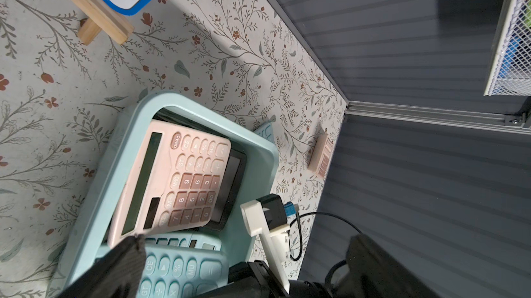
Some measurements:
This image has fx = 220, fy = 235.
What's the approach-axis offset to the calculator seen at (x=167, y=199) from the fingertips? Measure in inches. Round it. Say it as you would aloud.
five inches
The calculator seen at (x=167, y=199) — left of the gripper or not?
yes
